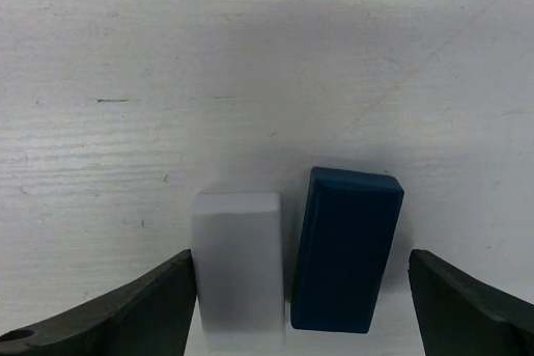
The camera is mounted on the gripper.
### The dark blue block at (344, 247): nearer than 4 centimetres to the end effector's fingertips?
yep

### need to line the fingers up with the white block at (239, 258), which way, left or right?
left

